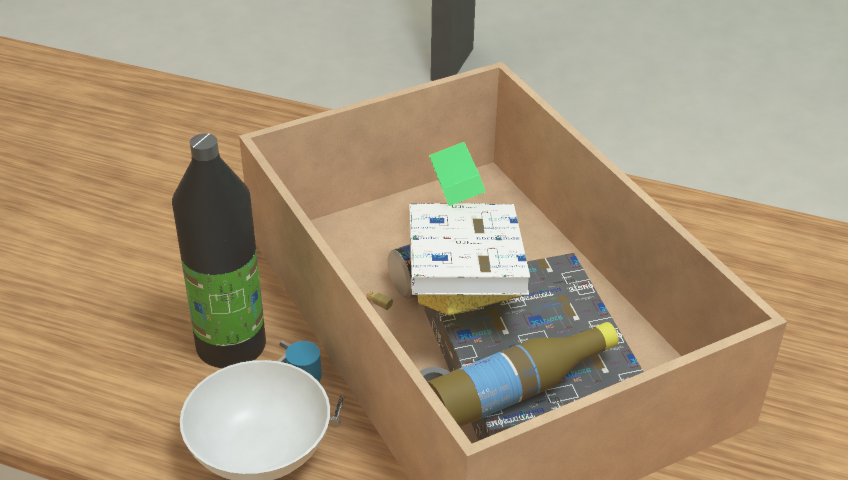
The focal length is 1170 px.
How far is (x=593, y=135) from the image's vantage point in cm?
344.0

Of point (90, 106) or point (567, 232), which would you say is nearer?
point (567, 232)

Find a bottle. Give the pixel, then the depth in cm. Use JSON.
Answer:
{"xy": [219, 258], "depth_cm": 132.8}

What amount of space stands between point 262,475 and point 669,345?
54.5 cm

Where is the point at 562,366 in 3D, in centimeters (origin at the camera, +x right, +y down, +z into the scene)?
(15.5, 14.2, 131.4)

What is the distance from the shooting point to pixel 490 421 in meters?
1.307

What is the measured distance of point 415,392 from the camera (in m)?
1.205

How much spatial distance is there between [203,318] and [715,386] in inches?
23.45

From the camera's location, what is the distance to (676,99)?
359.0 cm

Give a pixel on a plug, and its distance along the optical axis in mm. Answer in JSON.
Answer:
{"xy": [380, 299], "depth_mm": 1518}

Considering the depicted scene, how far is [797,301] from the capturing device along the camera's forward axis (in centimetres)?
154.6

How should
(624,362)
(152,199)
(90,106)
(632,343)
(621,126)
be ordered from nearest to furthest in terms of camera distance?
(624,362) → (632,343) → (152,199) → (90,106) → (621,126)

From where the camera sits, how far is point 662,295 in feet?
4.786

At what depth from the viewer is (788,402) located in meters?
1.409

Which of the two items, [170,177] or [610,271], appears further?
[170,177]

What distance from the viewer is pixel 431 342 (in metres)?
1.477

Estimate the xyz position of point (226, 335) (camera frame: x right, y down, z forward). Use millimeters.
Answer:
(-237, 115, 1406)

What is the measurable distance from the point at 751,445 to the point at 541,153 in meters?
0.498

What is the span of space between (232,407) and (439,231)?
32.6cm
